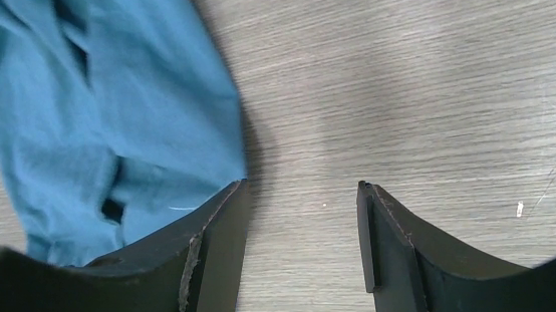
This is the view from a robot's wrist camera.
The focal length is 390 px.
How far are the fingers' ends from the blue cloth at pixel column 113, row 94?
7.4 in.

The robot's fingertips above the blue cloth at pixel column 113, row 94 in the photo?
No.

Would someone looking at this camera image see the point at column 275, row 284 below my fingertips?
Yes.

